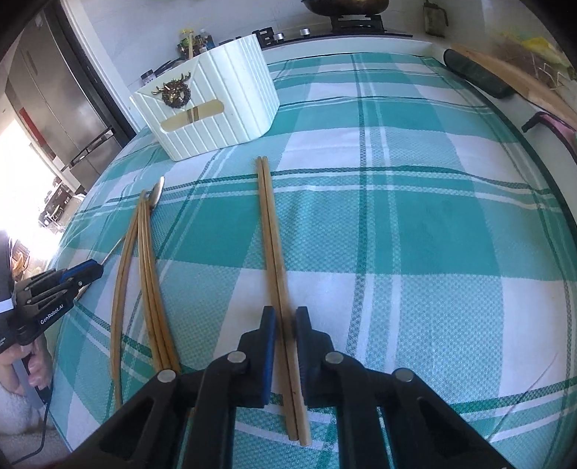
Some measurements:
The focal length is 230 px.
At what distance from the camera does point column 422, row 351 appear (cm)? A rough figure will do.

around 9 cm

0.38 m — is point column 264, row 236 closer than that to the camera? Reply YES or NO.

YES

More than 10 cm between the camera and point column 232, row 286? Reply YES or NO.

YES

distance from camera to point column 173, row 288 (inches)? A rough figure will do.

around 6 in

